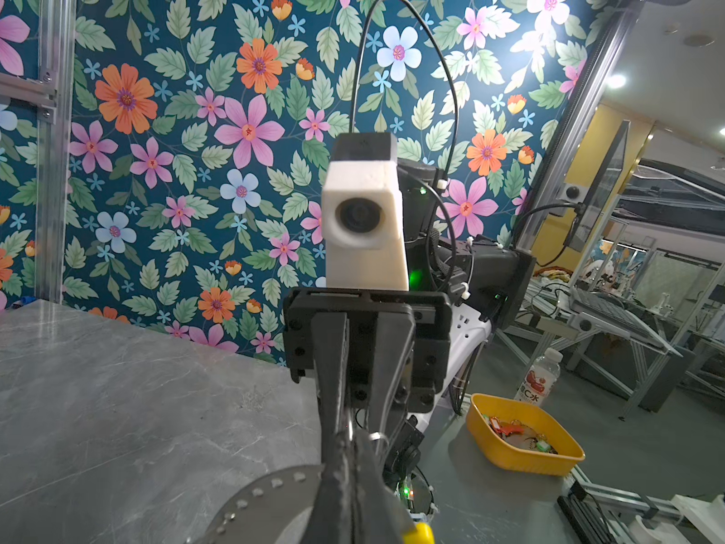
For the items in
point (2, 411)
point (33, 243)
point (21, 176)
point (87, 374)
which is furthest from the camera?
point (33, 243)

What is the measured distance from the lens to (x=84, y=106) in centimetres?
60.5

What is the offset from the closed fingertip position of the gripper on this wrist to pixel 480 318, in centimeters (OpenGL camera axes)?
(18.7, -1.6, -38.5)

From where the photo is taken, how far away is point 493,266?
1.308 feet

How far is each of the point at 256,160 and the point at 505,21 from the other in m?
0.564

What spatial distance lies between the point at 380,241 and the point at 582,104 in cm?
71.4

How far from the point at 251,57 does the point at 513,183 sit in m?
0.607

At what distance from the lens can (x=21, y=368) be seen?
481mm

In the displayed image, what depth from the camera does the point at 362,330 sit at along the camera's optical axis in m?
0.171

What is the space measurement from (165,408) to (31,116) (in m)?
0.583

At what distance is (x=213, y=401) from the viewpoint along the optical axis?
21.86 inches

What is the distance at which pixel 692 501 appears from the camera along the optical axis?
2.313ft

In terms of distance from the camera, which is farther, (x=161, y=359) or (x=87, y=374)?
(x=161, y=359)

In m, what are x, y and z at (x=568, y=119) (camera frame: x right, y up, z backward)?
(0.427, 0.295, -0.647)

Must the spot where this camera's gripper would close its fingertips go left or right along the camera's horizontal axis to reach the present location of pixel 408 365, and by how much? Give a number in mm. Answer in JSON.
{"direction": "right", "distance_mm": 30}

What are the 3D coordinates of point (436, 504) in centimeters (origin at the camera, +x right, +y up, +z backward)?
(12.5, -37.3, -52.0)

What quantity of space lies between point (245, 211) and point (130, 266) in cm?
30.3

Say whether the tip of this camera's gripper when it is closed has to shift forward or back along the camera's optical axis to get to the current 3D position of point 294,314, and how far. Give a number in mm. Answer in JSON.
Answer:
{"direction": "forward", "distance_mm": 85}

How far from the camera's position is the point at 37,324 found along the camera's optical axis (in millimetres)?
575

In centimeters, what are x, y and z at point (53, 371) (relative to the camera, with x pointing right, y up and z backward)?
(-52.5, -15.9, -49.7)

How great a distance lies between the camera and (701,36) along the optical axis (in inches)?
93.03

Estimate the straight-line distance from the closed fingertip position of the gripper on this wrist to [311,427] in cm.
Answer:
54.9

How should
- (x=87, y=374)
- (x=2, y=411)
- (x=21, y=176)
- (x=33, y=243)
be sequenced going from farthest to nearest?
(x=33, y=243) → (x=21, y=176) → (x=87, y=374) → (x=2, y=411)

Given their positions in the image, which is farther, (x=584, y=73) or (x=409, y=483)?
(x=584, y=73)

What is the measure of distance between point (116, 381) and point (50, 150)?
1.525ft

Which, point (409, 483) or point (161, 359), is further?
point (161, 359)

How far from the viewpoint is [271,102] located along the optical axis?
2.052 ft
